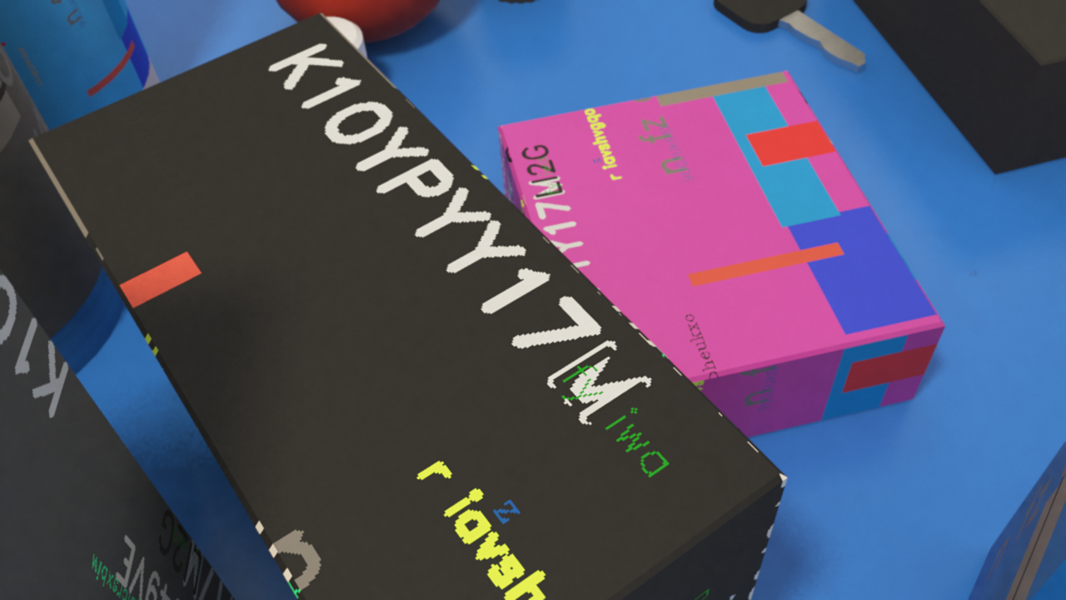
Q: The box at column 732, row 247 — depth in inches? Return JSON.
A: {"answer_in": 8.8}
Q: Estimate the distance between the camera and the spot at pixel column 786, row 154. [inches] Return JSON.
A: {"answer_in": 9.5}
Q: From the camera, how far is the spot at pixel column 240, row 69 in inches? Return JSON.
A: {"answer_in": 7.6}
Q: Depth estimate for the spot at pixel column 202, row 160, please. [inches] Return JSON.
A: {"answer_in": 7.0}
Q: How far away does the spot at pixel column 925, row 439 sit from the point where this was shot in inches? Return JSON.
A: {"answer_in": 8.8}
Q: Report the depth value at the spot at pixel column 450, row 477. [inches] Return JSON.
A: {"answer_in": 5.4}
